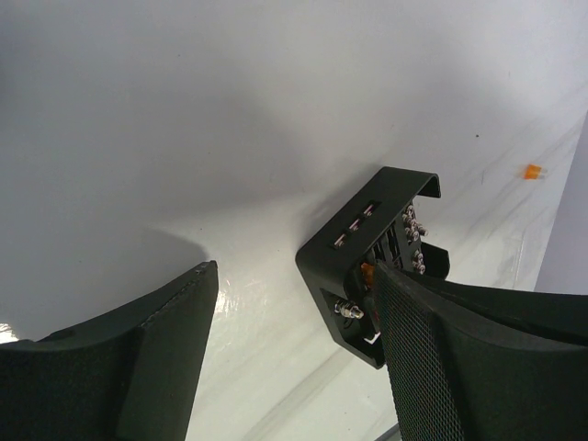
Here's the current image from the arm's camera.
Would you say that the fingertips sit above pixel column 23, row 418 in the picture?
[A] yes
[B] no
[A]
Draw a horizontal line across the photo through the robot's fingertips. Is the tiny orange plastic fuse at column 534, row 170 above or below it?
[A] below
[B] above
[B]
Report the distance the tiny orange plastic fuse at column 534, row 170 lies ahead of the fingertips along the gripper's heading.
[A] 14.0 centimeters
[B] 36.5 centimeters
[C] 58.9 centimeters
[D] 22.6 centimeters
[D]
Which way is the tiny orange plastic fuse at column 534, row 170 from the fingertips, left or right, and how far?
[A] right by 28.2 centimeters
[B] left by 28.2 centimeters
[A]
